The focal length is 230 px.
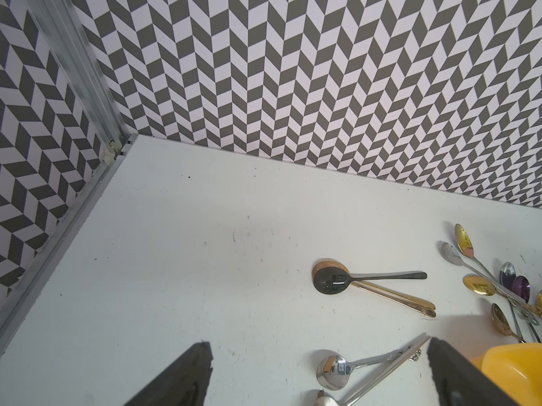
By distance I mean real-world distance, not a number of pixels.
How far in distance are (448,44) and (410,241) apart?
0.31 metres

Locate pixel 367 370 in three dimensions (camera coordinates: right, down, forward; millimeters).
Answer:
(129, 211, 277)

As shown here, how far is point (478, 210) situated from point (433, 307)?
340mm

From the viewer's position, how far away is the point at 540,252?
1.455ft

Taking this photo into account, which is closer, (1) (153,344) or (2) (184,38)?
(1) (153,344)

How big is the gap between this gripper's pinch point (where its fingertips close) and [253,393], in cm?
22.9

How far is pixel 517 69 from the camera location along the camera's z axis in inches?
12.68

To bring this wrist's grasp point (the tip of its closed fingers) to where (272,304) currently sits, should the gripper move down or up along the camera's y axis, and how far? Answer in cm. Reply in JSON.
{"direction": "down", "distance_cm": 8.0}

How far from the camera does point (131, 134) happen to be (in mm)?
498

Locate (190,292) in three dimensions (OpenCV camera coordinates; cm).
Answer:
(-10.5, 11.5, 32.0)

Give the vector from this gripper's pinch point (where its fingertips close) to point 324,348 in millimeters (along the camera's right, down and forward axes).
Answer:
(58, 129, 199)

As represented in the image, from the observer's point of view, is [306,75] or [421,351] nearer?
[421,351]

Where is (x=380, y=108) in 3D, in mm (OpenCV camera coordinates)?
(202, -161, 397)

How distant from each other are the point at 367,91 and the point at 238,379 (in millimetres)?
442

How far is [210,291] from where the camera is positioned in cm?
32.3

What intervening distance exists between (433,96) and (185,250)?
0.48 m

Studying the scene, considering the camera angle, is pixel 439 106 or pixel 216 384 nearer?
pixel 216 384

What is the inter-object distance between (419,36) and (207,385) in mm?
443

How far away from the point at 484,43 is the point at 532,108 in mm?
183

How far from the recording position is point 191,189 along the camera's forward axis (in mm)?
427

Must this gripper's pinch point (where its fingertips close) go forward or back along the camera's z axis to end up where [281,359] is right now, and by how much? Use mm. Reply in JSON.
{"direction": "forward", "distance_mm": 189}

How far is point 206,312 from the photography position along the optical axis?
30.7 cm

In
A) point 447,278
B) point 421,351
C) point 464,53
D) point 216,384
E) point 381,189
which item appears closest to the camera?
point 216,384

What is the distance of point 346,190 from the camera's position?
0.47 meters

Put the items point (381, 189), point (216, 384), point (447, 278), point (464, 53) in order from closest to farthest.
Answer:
point (216, 384) < point (464, 53) < point (447, 278) < point (381, 189)

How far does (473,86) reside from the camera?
350 millimetres

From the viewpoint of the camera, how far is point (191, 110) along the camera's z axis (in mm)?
444
